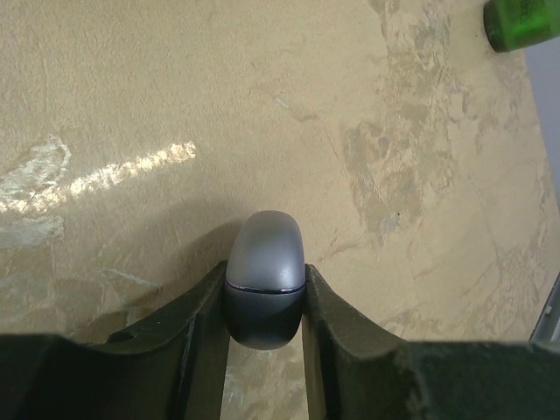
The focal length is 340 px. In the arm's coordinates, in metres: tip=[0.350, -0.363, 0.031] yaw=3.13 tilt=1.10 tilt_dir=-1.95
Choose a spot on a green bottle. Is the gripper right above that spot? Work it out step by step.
Green bottle: at (516, 24)
Going straight down, the gripper lands at: (244, 268)
Gap right in the image ≈ 0.292 m
Gap up in the image ≈ 0.242 m
Image right, in the arm's axes = (cos(yaw), sin(yaw)) = (cos(3.13), sin(3.13)) = (-1.000, 0.012)
Image up, in the arm's axes = (-sin(yaw), cos(yaw)) = (-0.012, -1.000)
Move = gap right · image right + gap up · image up = 0.292 · (-1.000, 0.012) + 0.242 · (-0.012, -1.000) = (-0.295, -0.238) m
Target = tip + move = (0.350, -0.363) + (-0.295, -0.238) = (0.055, -0.601) m
Length of the move = √((-0.295)² + (-0.238)²) = 0.379 m
Lined up (within 0.02 m)? 0.379 ≥ 0.02, so no
